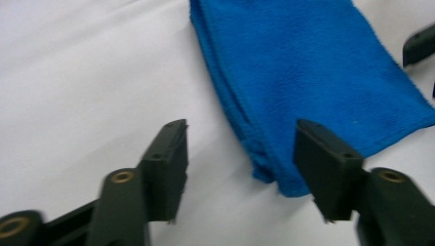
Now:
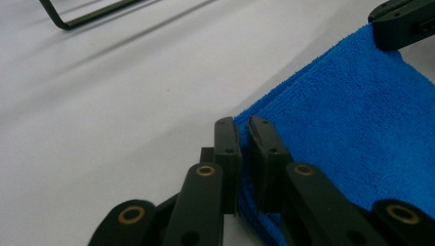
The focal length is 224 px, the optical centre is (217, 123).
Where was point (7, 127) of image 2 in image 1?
[97, 34]
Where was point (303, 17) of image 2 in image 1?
out of view
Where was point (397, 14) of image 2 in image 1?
out of view
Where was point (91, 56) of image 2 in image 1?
out of view
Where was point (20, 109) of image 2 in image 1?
[103, 24]
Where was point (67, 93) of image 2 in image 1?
[129, 17]
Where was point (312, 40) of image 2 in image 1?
out of view
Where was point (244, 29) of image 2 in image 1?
out of view
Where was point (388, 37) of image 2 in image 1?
out of view
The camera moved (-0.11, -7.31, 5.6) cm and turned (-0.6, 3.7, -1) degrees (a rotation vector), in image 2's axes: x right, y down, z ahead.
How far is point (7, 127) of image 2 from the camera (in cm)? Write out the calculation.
In image 1: (97, 34)
Lens distortion: small
Without the rotation = (97, 34) rotated by (0.6, -3.7, 1) degrees = (79, 26)
Shift in y = 26 - 127 = -101 px
Pixels from centre = 26 - 123 = -97 px
Depth = (focal length * move down - pixels from centre * move ahead) / shift = (224 * (-7.31) - (-97) * 5.6) / (-101) = (-1637.44 - (-543.2)) / (-101) = -1094.24 / (-101) = 10.8 cm
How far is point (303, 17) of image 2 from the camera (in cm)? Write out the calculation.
In image 1: out of view, so can't triangulate
Estimated depth ~ 17.8 cm
